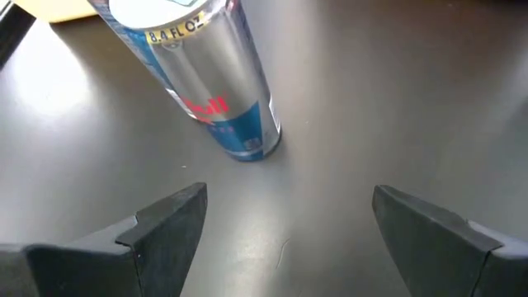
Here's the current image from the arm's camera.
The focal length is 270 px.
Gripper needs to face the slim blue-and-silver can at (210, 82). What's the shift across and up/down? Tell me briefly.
1.5 inches to the left and 1.7 inches up, roughly.
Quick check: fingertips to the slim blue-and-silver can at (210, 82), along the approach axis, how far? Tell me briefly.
1.5 inches forward.
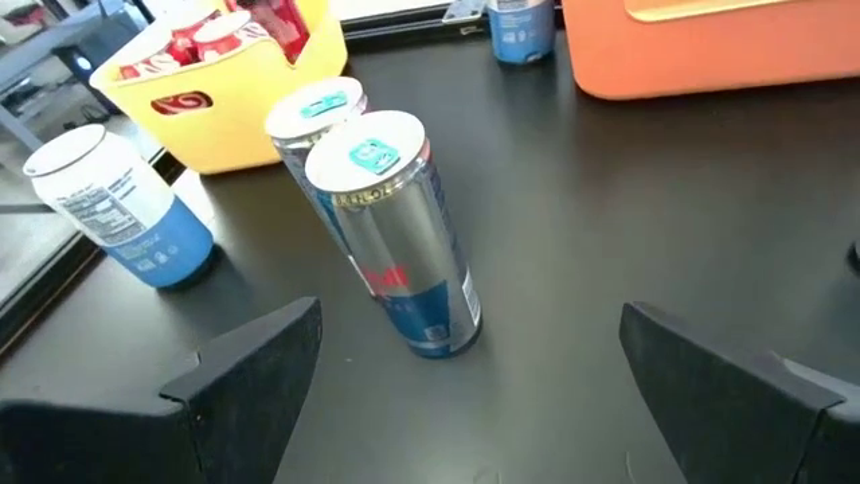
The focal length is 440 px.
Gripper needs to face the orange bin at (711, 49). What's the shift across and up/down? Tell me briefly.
7.6 inches to the right and 3.3 inches up, roughly.
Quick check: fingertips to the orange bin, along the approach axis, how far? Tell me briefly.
10.0 inches forward.
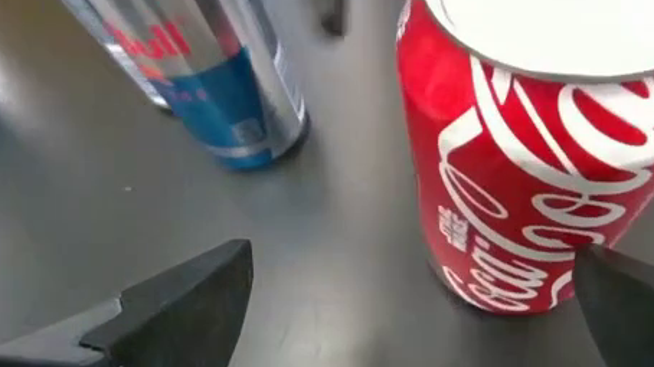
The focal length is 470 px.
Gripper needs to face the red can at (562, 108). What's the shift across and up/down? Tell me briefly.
0.8 inches to the right and 1.6 inches up, roughly.
